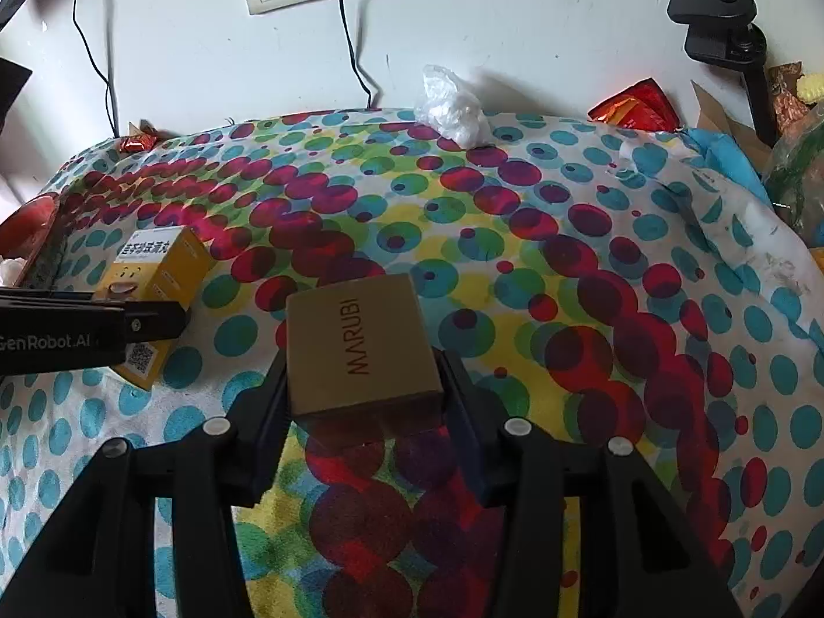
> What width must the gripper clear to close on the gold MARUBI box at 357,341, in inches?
1.6 inches
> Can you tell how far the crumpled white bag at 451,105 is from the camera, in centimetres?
22.7 centimetres
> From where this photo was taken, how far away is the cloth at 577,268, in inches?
6.1 inches
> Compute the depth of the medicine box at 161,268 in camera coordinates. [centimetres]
15.7 centimetres
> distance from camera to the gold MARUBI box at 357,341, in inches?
4.0 inches
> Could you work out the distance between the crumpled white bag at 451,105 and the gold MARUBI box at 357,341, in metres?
0.192 metres
